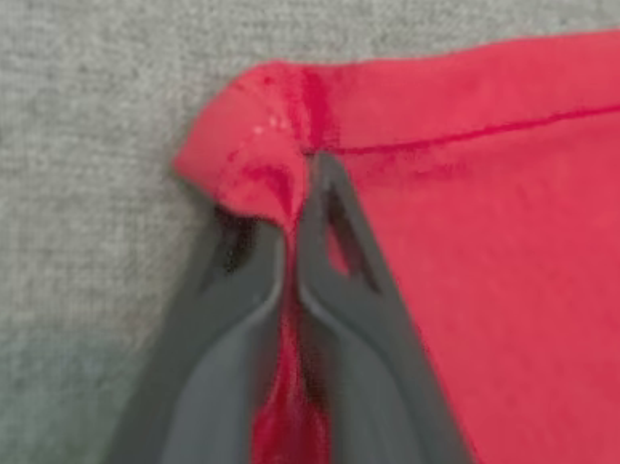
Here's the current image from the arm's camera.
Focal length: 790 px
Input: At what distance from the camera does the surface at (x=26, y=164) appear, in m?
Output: 0.081 m.
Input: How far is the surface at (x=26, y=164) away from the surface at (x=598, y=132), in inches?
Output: 3.3 in.
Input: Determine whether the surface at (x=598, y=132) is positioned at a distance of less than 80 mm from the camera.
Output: No.
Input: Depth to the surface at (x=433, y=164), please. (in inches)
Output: 4.2 in.
